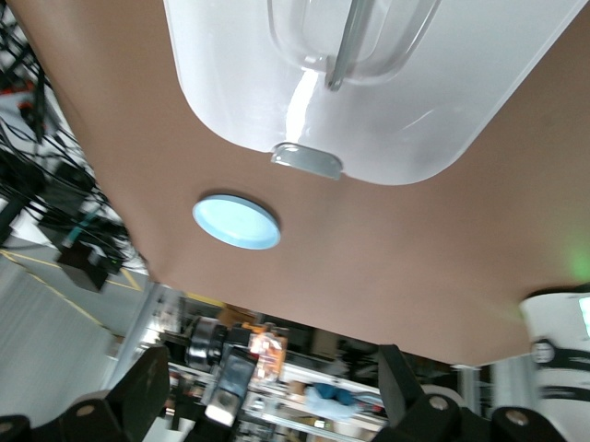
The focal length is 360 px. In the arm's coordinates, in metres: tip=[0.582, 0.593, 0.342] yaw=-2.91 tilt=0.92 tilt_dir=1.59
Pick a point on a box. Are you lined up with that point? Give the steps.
Box: pixel (368, 110)
Spot straight below the gripper: (346, 95)
Error right in the image ≈ 0.018 m
Error up in the image ≈ -0.010 m
Image right, in the arm's axes = (cos(yaw), sin(yaw)) = (cos(-2.91), sin(-2.91)) = (-0.973, -0.230)
Image up, in the arm's axes = (-sin(yaw), cos(yaw)) = (0.230, -0.973)
Move = error right · image right + error up · image up = 0.018 · (-0.973, -0.230) + (-0.010) · (0.230, -0.973) = (-0.020, 0.006) m
Goal = tip + move = (0.582, 0.593) + (-0.020, 0.006) = (0.562, 0.599) m
Distance to move = √((-0.020)² + 0.006²) = 0.021 m
Lined up (within 0.02 m)? 0.021 ≥ 0.02, so no
